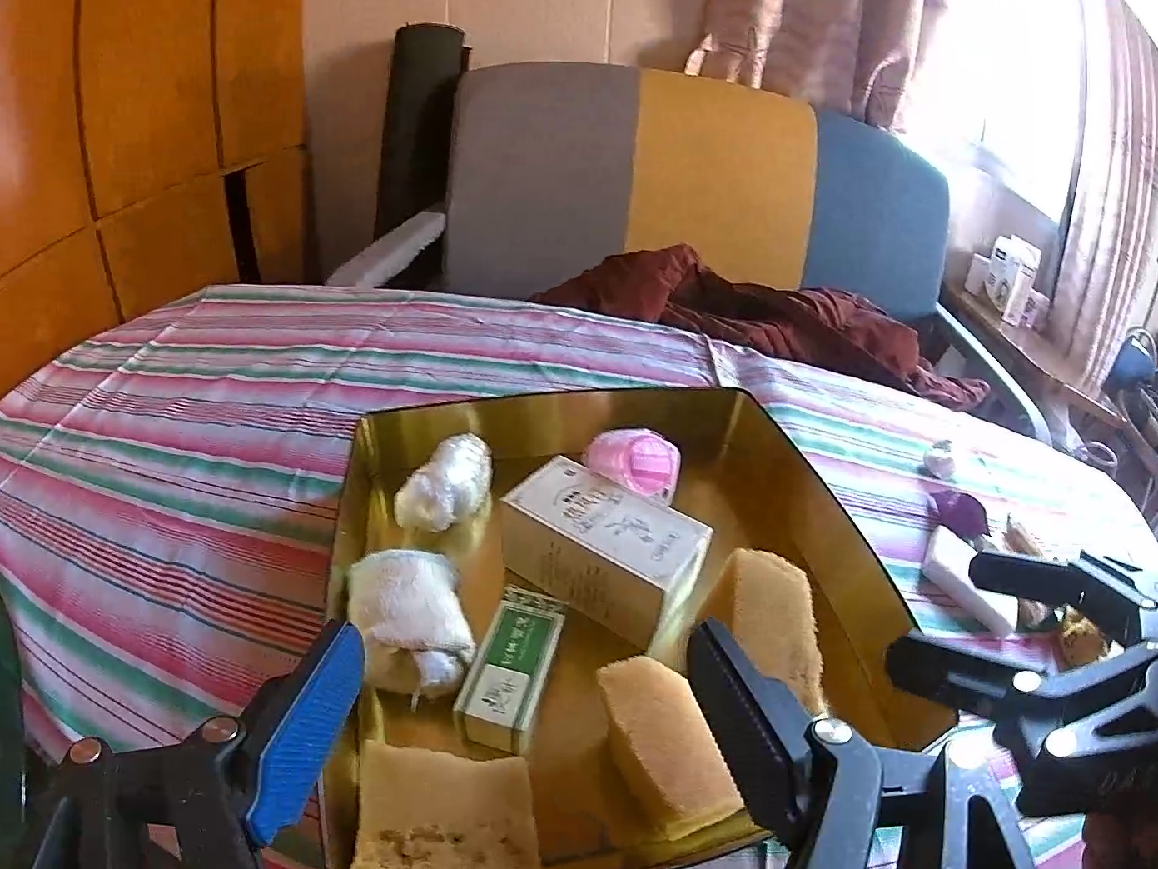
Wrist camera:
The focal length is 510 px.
If the pink tape roll at (636, 465) were picked up and set down at the rolled towel at (411, 611), it would have traveled across the image to the left.
toward the rolled towel at (411, 611), the camera-relative depth direction for the gold tray at (536, 402): closer
Toward the gold tray at (536, 402), the rolled towel at (411, 611) must move in the image in this vertical direction: up.
Sliding the pink tape roll at (636, 465) over to the rolled towel at (411, 611) would move it in the image in this vertical direction: down.
To get to the spot where the white box at (603, 545) is, the rolled towel at (411, 611) should go, by the camera's axes, 8.6 cm right, 2.7 cm up and 2.0 cm forward.
camera-frame move from the white wad at (449, 477) to the rolled towel at (411, 611): 0.6 cm left, 6.0 cm down and 7.9 cm back
the gold tray at (536, 402) is the destination; in depth from the camera, the green box at (511, 670) goes farther
Vertical direction in the photo, the gold tray at (536, 402) to the green box at (511, 670): down.
